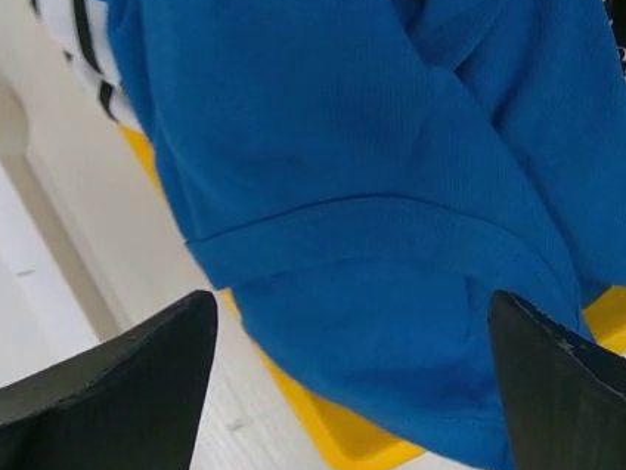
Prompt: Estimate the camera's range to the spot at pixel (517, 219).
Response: It's roughly 213 millimeters from the lens.

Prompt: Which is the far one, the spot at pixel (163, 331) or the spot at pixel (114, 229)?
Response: My answer is the spot at pixel (114, 229).

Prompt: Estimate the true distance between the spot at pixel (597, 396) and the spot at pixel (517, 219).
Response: About 142 millimeters, straight-line.

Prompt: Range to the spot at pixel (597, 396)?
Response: I'd say 79 millimeters.

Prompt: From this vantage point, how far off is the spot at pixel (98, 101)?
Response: About 245 millimeters.

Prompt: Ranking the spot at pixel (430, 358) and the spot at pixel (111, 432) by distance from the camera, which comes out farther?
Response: The spot at pixel (430, 358) is further away.

